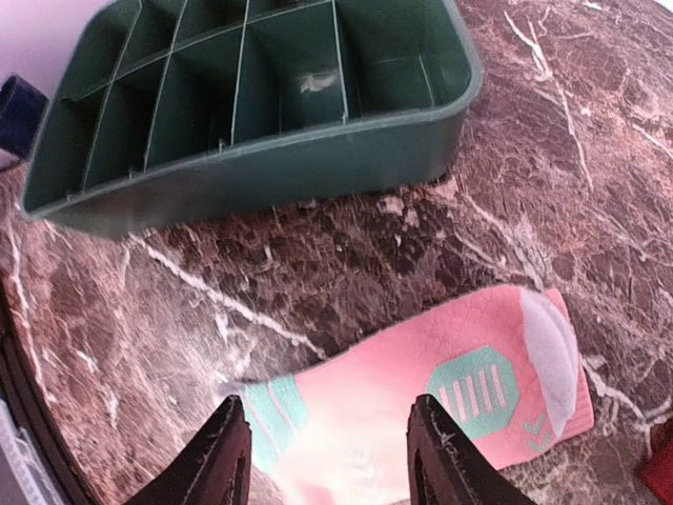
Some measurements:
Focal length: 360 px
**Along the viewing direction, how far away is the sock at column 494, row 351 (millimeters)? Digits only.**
165

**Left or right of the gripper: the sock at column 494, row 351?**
right

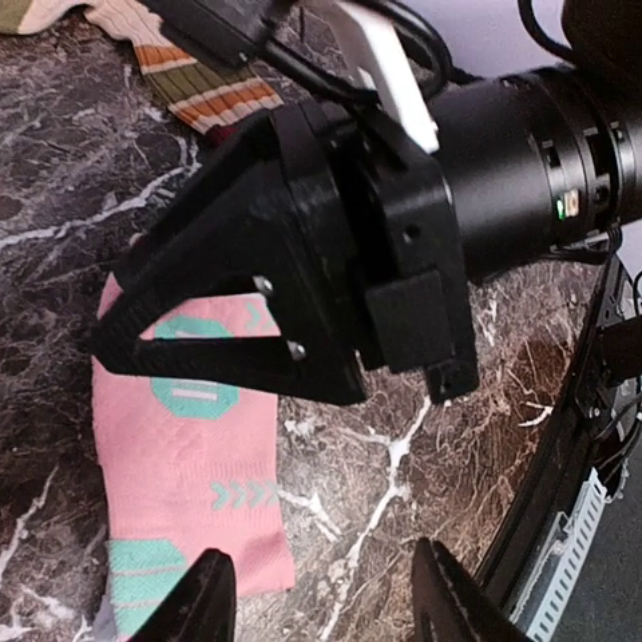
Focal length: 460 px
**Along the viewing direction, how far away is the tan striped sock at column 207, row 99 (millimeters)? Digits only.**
283

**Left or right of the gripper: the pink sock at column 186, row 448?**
left

